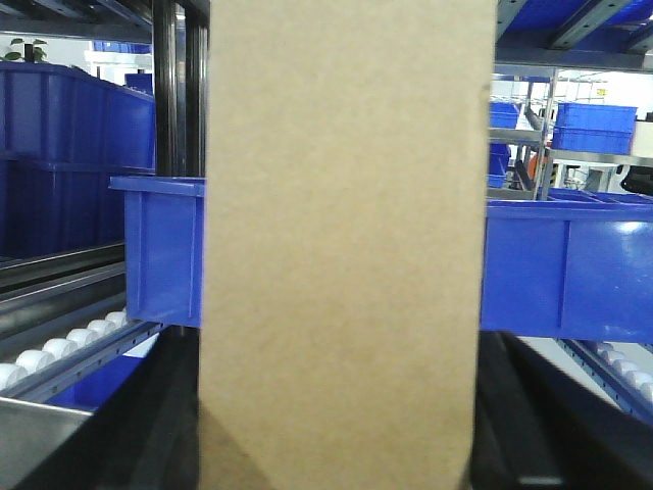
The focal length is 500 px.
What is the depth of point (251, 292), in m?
0.084
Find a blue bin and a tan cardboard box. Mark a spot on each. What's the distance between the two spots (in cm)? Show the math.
Blue bin: at (571, 265), depth ≈ 63.8 cm
Tan cardboard box: at (342, 235), depth ≈ 8.2 cm
Difference across the image ≈ 30.9 cm
Depth difference = 63.8 − 8.2 = 55.6 cm
Total distance = √(difference across the image² + depth difference²) = √(30.9² + 55.6²) = 63.6 cm
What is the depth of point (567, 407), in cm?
7.4
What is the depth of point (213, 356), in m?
0.085
